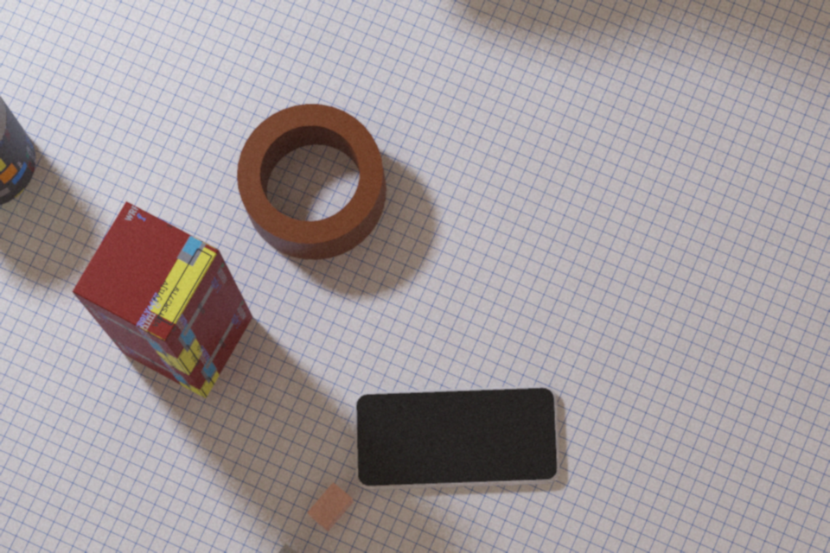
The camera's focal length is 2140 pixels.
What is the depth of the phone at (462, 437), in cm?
161.3
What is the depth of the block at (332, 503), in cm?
160.5
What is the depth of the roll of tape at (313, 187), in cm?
162.9
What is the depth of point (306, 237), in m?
1.61
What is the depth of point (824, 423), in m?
1.61
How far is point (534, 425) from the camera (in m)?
1.61
